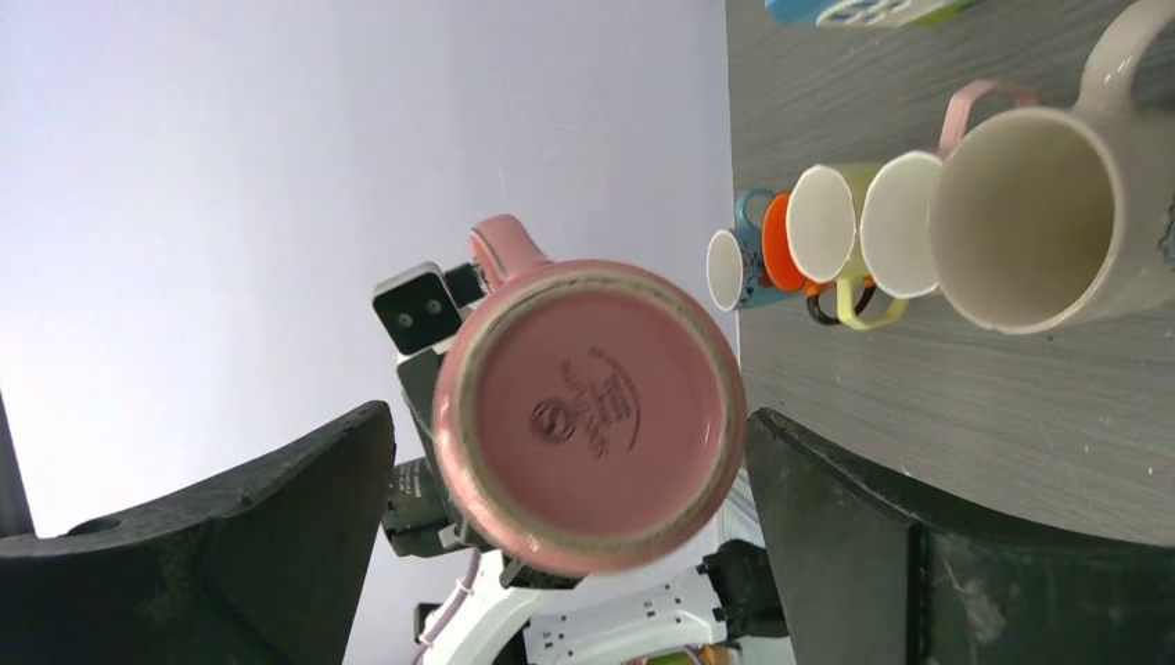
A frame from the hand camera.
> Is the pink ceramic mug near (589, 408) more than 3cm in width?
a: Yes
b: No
a
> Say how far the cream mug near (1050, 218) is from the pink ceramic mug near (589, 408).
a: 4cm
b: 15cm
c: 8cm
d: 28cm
d
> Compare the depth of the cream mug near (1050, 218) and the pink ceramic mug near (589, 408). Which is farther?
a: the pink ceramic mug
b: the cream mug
b
